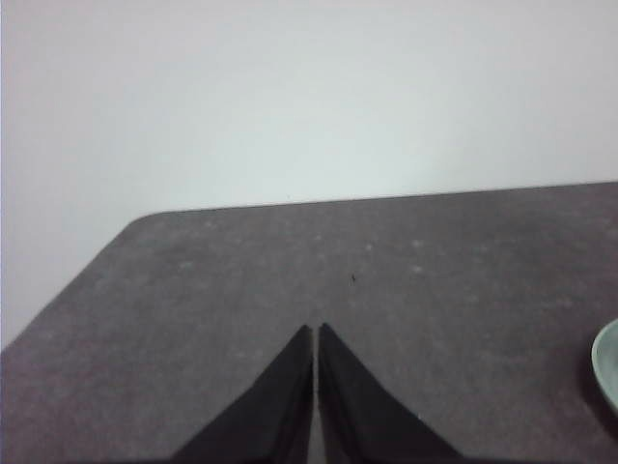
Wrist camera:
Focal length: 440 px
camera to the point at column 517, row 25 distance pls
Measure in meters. In camera coordinates, the point at column 517, row 25 has a depth of 0.652 meters.
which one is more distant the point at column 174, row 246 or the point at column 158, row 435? Between the point at column 174, row 246 and the point at column 158, row 435, the one lying at greater depth is the point at column 174, row 246.
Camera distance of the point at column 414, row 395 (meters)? The photo places the point at column 414, row 395 at a depth of 0.333 meters.
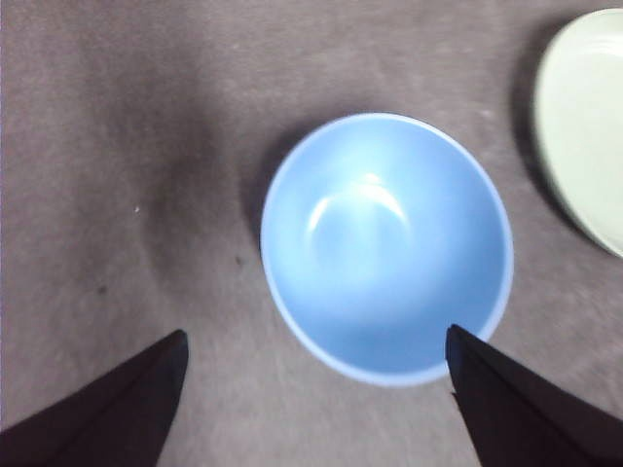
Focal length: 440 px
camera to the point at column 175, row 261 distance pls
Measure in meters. In camera coordinates, the point at column 175, row 261 has a depth of 0.252 meters.
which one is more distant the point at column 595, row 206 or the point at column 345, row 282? Between the point at column 595, row 206 and the point at column 345, row 282, the one lying at greater depth is the point at column 595, row 206.
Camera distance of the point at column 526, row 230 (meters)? The photo places the point at column 526, row 230 at a depth of 0.312 meters.
